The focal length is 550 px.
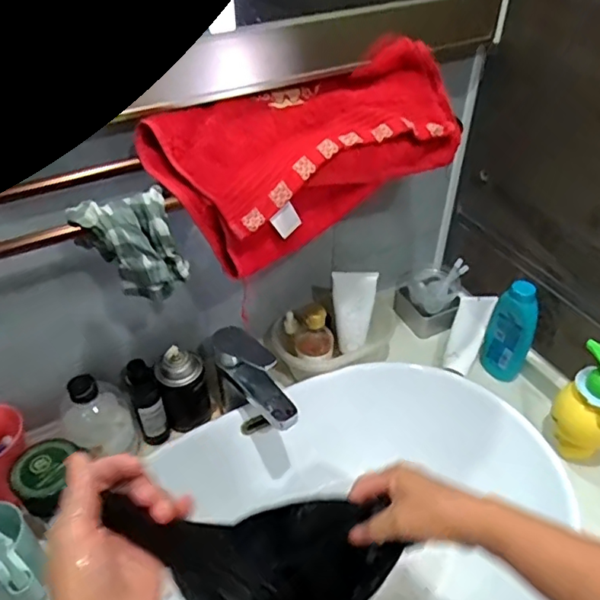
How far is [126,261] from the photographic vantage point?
0.478 meters

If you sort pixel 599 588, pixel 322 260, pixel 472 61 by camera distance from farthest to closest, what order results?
pixel 322 260 → pixel 472 61 → pixel 599 588

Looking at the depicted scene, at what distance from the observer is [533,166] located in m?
0.726

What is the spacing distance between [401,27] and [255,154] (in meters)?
0.367

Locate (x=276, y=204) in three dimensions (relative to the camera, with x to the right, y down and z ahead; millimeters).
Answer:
(-22, -92, 529)

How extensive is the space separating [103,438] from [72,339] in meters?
0.131

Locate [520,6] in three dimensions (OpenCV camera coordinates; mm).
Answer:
(259, -344, 643)

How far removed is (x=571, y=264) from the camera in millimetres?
713

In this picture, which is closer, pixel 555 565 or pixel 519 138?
pixel 555 565

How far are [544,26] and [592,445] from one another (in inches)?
19.69

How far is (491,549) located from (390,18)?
662 millimetres

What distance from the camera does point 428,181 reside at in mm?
832

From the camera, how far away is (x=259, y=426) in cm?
72.6

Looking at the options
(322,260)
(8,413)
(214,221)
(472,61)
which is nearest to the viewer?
(214,221)

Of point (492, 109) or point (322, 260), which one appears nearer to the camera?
point (492, 109)

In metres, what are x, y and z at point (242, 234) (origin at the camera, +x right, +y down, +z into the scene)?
(-0.054, -0.061, 0.517)

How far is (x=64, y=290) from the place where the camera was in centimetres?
62.3

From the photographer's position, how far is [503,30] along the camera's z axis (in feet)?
2.206

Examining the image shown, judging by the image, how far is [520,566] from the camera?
1.340ft

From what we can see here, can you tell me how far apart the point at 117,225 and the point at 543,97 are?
530 millimetres

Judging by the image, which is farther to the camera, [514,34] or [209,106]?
[514,34]

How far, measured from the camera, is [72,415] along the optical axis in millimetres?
639

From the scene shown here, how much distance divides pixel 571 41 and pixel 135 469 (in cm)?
62.9
